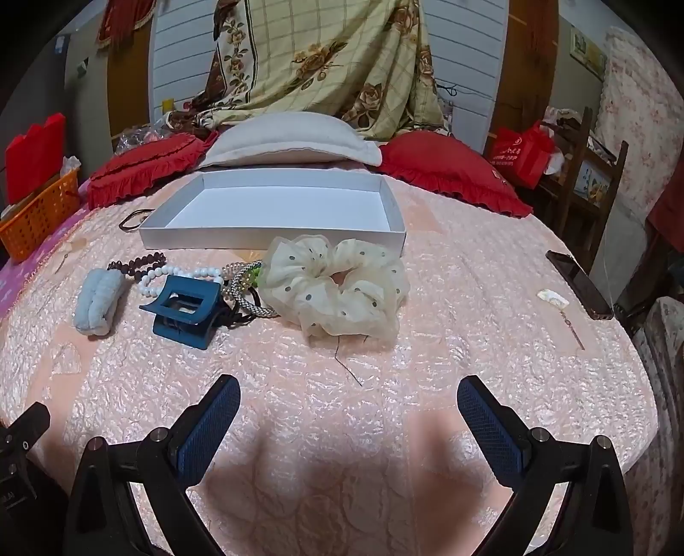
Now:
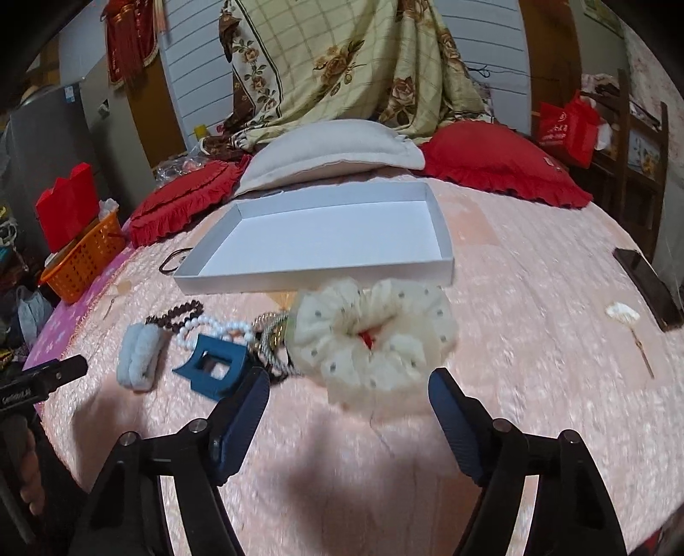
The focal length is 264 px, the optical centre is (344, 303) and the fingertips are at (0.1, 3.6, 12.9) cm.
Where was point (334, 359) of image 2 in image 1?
[309, 292]
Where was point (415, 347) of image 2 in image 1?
[377, 290]
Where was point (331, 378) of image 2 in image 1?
[305, 307]
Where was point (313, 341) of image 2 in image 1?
[286, 281]
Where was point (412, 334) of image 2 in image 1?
[373, 282]
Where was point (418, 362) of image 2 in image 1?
[379, 302]
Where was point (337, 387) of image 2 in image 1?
[311, 314]
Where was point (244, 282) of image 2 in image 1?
[210, 236]
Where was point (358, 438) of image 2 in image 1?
[325, 369]
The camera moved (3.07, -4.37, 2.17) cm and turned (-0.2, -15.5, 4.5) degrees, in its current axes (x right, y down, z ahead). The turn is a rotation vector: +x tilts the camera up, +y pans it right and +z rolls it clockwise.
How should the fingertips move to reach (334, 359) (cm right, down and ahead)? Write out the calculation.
In image 1: (309, 292)
Lens distortion: small
With the camera's turn undone = (309, 292) rotated by (0.2, 15.5, -4.5) degrees = (380, 291)
Parallax in y = 291 − 359 = -68 px
Pixels from centre = 291 − 303 = -12 px
Depth = (focal length × move down − pixels from centre × move ahead) / parallax = (264 × (-4.37) − (-12) × 2.17) / (-68) = (-1153.68 − (-26.04)) / (-68) = -1127.64 / (-68) = 16.6 cm
Right of the camera = (x − centre x) × depth / focal length = (334 − 344) × 16.6 / 264 = -0.6 cm
Down from the camera = (y − centre y) × depth / focal length = (359 − 303) × 16.6 / 264 = 3.5 cm
Offset = (right, down, depth) − fingertips = (-0.6, 3.5, 16.6) − (0.1, 3.6, 12.9) = (-0.7, -0.1, 3.7) cm
Would closing now pinch that exact spot? no
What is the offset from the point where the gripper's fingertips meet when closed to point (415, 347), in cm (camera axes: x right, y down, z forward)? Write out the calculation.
In image 1: (377, 290)
Lens distortion: small
With the camera's turn undone = (377, 290) rotated by (0.2, 15.5, -4.5) degrees = (453, 282)
Parallax in y = 282 − 347 = -65 px
Pixels from centre = 282 − 303 = -21 px
Depth = (focal length × move down − pixels from centre × move ahead) / parallax = (264 × (-4.37) − (-21) × 2.17) / (-65) = (-1153.68 − (-45.57)) / (-65) = -1108.11 / (-65) = 17.0 cm
Right of the camera ≈ 4.7 cm
Down from the camera ≈ 2.9 cm
Offset = (right, down, depth) − fingertips = (4.7, 2.9, 17.0) − (0.1, 3.6, 12.9) = (4.6, -0.7, 4.1) cm
Would closing now pinch that exact spot? no
